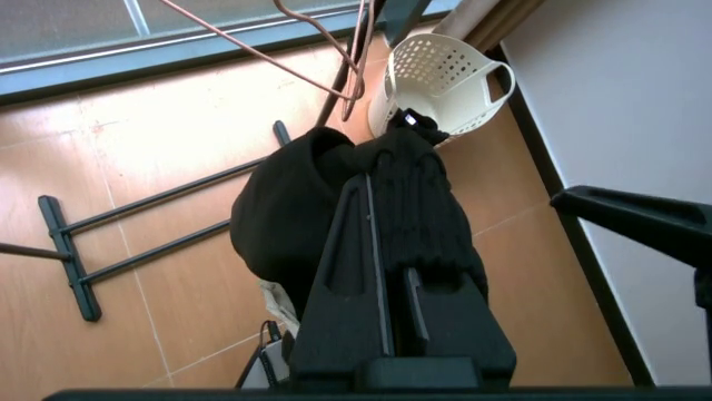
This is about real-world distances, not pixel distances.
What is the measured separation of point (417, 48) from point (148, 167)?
0.991 metres

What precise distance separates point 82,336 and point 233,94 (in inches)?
34.81

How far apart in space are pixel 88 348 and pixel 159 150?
61.5 cm

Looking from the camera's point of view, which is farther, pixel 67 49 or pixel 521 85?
pixel 521 85

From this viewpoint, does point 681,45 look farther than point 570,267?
No

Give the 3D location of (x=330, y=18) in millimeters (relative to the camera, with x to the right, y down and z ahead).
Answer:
(-92, -720, 1433)

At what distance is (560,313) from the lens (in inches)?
59.54

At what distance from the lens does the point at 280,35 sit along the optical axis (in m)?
1.350

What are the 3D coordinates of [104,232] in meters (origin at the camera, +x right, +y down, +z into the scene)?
(-0.756, 0.096, 1.088)

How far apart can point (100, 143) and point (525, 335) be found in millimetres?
1677

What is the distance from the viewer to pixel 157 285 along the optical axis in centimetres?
110.4

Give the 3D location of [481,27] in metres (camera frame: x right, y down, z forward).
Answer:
(0.470, -0.643, 1.344)

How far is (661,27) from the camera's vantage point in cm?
107.2

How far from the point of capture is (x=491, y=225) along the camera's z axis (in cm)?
150.9

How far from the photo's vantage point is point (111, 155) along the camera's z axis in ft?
3.730

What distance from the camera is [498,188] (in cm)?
156.4

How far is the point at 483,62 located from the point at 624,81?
18.60 inches

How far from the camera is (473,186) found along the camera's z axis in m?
1.525

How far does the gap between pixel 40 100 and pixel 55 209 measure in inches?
14.05

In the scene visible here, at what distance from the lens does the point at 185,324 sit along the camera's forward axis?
110.6cm

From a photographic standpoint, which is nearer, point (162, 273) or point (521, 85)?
point (162, 273)
